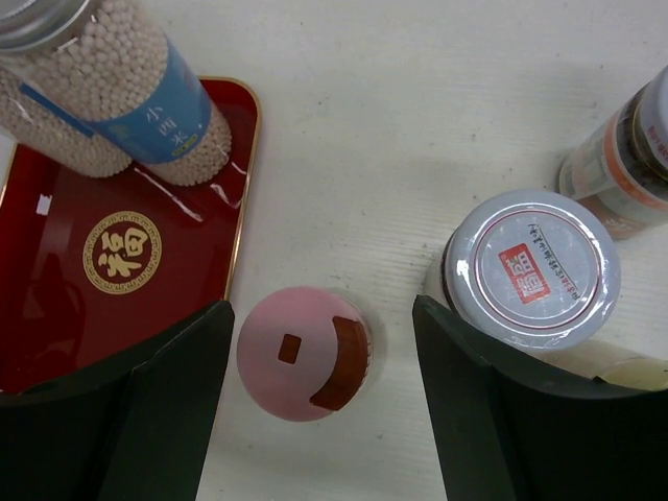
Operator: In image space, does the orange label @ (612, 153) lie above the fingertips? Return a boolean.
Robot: true
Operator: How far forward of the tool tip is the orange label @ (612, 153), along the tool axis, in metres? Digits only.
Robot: 0.074
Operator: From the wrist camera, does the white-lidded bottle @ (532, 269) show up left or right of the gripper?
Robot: right
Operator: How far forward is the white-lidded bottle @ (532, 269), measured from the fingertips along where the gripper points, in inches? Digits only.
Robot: 0.4
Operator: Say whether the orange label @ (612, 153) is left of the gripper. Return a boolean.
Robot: false
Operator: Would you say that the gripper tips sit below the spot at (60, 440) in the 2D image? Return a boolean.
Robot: false
